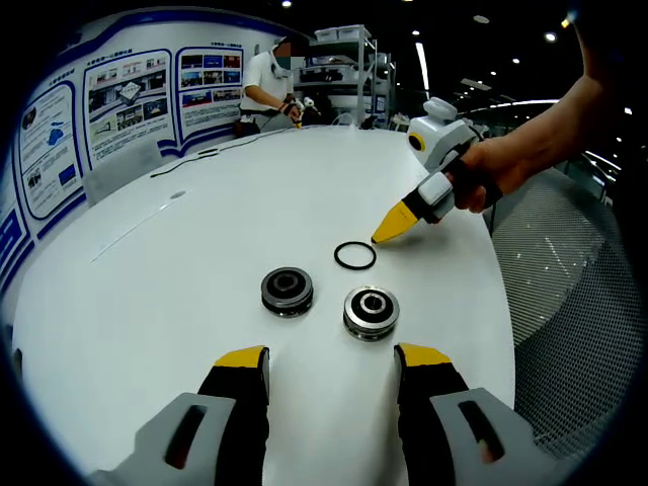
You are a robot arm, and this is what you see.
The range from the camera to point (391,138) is 1018 mm.
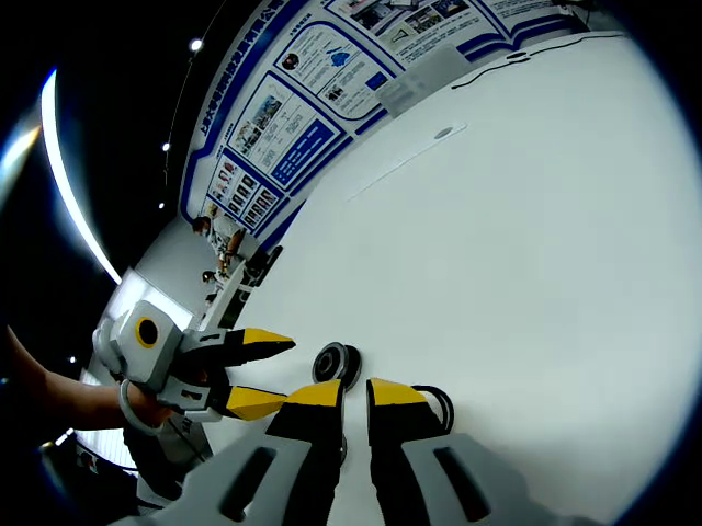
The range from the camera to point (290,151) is 2244 mm.
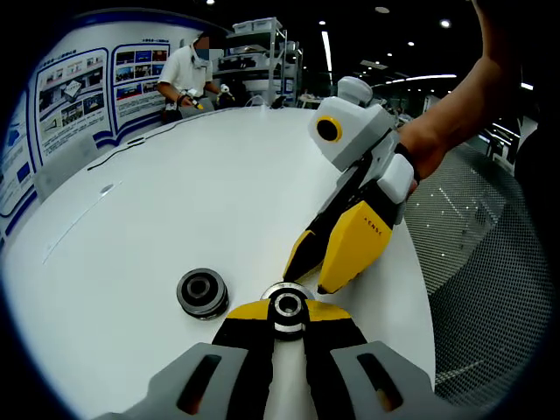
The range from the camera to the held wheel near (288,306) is 120 mm.
